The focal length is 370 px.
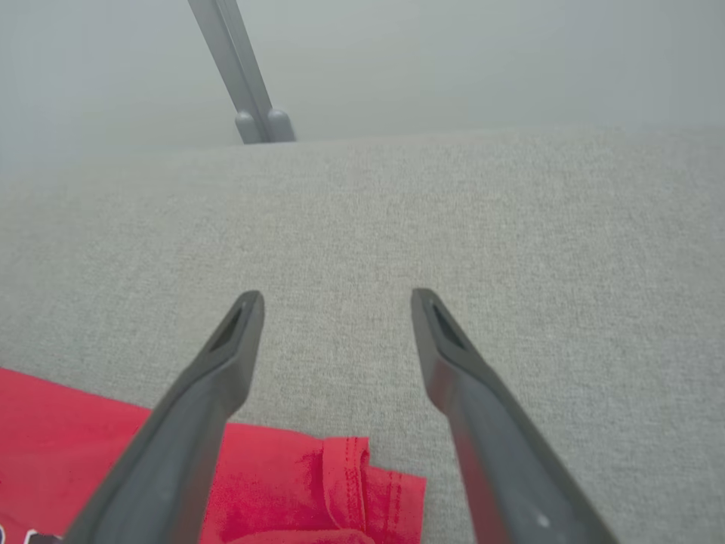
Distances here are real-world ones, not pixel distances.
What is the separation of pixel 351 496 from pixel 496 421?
0.138 m

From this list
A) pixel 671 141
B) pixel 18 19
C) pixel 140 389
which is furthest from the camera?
pixel 18 19

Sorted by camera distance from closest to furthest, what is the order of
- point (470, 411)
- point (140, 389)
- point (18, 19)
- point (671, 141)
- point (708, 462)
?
point (470, 411) → point (708, 462) → point (140, 389) → point (671, 141) → point (18, 19)

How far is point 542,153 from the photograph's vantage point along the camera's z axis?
34.1 centimetres

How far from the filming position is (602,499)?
0.187m

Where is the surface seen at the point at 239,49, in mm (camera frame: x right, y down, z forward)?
(-202, -367, 588)

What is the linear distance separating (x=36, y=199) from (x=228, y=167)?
24.3cm

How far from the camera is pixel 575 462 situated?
197 millimetres

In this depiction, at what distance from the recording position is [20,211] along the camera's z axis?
0.384 meters

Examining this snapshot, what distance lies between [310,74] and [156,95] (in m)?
0.315

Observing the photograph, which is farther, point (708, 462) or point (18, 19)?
point (18, 19)

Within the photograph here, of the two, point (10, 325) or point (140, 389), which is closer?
point (140, 389)

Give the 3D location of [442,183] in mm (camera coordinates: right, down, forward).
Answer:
(68, -76, 327)

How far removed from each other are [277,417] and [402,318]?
0.100 m

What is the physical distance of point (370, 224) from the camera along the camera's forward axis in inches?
11.89

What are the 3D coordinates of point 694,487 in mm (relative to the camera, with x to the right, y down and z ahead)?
(160, 104, 187)

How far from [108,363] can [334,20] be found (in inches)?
21.32

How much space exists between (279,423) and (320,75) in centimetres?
57.3

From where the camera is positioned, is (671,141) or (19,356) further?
(671,141)

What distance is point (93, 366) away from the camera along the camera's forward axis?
0.252 metres

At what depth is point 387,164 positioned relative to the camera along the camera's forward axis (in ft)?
1.165

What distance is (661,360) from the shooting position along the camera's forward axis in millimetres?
222

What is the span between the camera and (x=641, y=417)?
0.206 m
